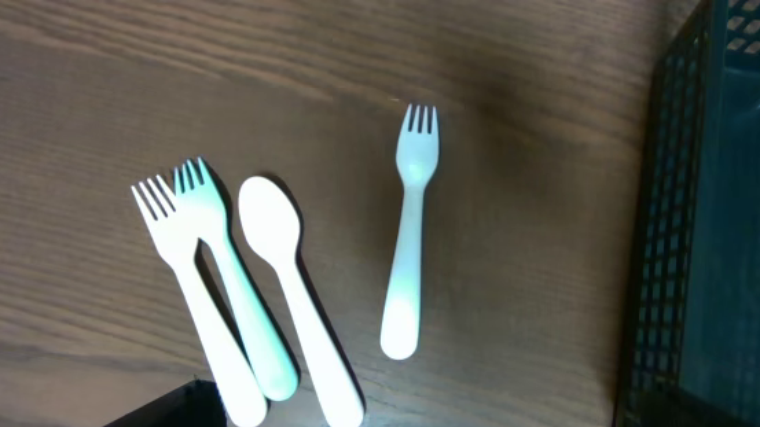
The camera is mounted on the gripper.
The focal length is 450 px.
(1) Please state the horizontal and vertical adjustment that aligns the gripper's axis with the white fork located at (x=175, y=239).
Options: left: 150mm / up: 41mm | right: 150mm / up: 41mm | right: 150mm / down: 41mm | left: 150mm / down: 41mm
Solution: left: 150mm / down: 41mm
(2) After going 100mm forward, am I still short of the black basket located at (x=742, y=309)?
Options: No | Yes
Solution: Yes
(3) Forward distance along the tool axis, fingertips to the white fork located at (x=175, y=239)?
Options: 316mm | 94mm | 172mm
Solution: 172mm
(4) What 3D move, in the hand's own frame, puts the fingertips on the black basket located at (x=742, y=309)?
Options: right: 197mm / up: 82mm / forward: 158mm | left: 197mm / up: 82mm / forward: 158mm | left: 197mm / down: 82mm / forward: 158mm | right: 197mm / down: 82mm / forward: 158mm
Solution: right: 197mm / down: 82mm / forward: 158mm
